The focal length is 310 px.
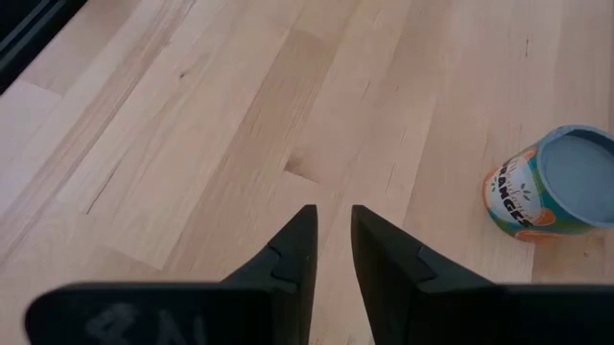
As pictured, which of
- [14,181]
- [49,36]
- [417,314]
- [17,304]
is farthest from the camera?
[49,36]

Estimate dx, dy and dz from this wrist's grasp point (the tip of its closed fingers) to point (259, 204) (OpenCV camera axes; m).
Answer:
(-0.044, 0.004, 0.113)

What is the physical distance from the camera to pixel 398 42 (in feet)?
0.922

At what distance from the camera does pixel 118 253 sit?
0.207m

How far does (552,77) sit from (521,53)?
0.111ft

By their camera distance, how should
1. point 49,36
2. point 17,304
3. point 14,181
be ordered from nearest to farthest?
point 17,304 → point 14,181 → point 49,36

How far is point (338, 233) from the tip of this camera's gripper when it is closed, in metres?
0.112

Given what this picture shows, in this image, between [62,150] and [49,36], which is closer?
[62,150]

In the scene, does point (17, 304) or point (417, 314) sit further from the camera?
point (17, 304)

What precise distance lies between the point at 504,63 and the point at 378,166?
0.160 m

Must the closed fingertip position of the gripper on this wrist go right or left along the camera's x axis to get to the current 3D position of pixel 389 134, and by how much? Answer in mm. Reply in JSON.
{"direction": "right", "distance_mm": 55}

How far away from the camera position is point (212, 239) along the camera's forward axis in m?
0.213

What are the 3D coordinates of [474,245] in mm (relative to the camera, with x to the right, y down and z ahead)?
(119, 51, 219)

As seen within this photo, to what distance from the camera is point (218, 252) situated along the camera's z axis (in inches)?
8.25

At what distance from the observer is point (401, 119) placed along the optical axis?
0.829 feet

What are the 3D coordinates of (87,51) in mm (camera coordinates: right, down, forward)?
(-187, -104, 263)

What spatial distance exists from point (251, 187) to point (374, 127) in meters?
0.107

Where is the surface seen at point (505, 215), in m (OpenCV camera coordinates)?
(0.136, 0.029, 0.213)

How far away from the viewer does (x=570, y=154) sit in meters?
0.192

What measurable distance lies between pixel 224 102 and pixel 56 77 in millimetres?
141

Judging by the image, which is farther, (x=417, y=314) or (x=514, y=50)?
(x=514, y=50)

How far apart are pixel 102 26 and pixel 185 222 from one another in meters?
0.199

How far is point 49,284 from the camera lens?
0.198m

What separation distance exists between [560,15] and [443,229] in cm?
25.8

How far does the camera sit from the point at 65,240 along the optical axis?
0.208 metres

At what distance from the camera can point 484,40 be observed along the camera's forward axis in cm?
28.7

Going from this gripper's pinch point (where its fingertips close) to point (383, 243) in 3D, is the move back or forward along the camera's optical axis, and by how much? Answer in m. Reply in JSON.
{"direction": "back", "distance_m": 0.033}
